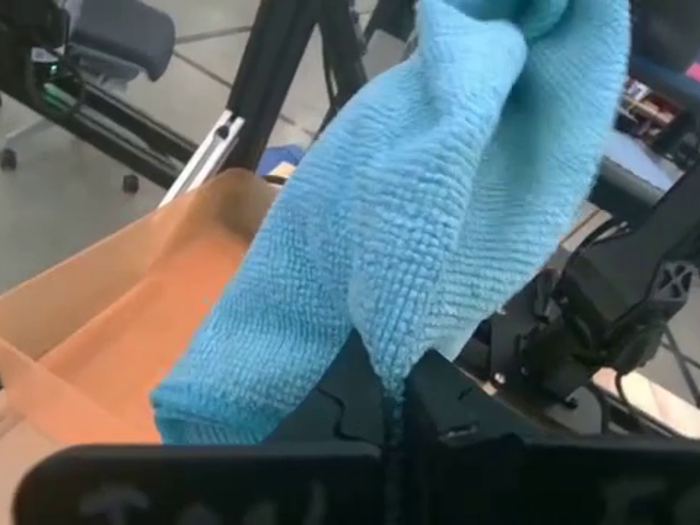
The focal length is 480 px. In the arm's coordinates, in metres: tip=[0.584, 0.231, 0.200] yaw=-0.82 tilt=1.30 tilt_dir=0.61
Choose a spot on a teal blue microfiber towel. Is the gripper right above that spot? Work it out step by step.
Teal blue microfiber towel: at (423, 212)
Where the gripper would land: (374, 346)
Error right in the image ≈ -0.007 m (as if seen from straight overhead; perspective puts the point's pixel right of the landing spot)
Error up in the image ≈ 0.004 m
Image right, in the arm's axes = (cos(yaw), sin(yaw)) = (cos(-0.82), sin(-0.82)) = (0.682, -0.731)
Image up, in the arm's axes = (-sin(yaw), cos(yaw)) = (0.731, 0.682)
Move = error right × image right + error up × image up = -0.007 × (0.682, -0.731) + 0.004 × (0.731, 0.682) = (-0.002, 0.008) m
Target = tip + move = (0.584, 0.231) + (-0.002, 0.008) = (0.582, 0.239) m
Length of the move = √((-0.002)² + 0.008²) = 0.008 m
Lined up (within 0.02 m)? 0.008 < 0.02, so yes
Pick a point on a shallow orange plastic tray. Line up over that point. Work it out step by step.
Shallow orange plastic tray: at (89, 328)
Where the gripper would land: (374, 346)
Error right in the image ≈ -0.089 m
Error up in the image ≈ 0.146 m
Image right, in the arm's axes = (cos(yaw), sin(yaw)) = (cos(-0.82), sin(-0.82)) = (0.682, -0.731)
Image up, in the arm's axes = (-sin(yaw), cos(yaw)) = (0.731, 0.682)
Move = error right × image right + error up × image up = -0.089 × (0.682, -0.731) + 0.146 × (0.731, 0.682) = (0.046, 0.165) m
Target = tip + move = (0.584, 0.231) + (0.046, 0.165) = (0.630, 0.396) m
Length of the move = √(0.046² + 0.165²) = 0.171 m
Lined up already (within 0.02 m)? 0.171 ≥ 0.02, so no
